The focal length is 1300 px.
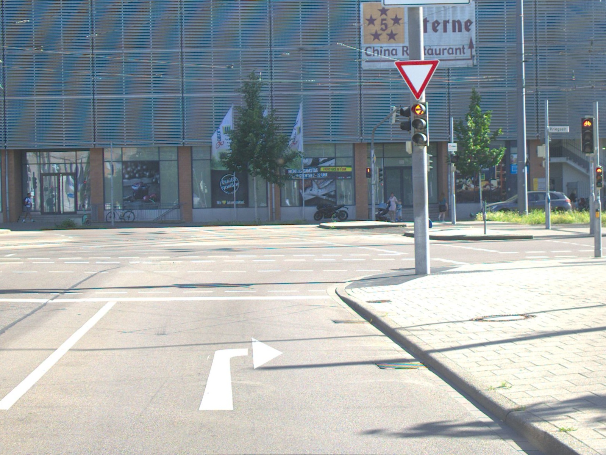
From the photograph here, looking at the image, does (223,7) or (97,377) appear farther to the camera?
(223,7)

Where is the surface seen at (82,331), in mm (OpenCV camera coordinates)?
(-2593, 1222, 15262)

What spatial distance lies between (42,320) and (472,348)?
6.27 metres

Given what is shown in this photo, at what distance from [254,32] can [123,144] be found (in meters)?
10.4

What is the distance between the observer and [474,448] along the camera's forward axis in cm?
845

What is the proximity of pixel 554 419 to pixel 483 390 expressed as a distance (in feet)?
4.79

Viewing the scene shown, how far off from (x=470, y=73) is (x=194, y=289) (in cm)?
5874

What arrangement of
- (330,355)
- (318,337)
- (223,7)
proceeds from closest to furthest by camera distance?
(330,355) → (318,337) → (223,7)

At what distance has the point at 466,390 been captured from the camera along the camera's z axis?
10.8 metres

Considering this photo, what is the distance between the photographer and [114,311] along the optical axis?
17940 millimetres

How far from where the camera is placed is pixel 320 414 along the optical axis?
9599mm

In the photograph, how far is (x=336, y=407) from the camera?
32.8 ft

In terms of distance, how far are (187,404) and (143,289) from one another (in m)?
12.0

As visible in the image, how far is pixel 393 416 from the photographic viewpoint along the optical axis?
378 inches

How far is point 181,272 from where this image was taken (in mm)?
26126

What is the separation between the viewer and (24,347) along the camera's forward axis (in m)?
13.8

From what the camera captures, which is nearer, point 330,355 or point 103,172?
point 330,355

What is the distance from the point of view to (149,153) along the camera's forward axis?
7901 centimetres

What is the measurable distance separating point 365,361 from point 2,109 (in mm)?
68768

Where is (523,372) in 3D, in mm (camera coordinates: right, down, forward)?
(1896, 1240, 11185)

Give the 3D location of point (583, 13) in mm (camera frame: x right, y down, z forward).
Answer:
(17196, -12978, 79454)

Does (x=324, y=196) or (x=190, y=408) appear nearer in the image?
(x=190, y=408)

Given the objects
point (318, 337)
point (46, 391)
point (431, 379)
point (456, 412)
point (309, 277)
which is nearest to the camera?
point (456, 412)
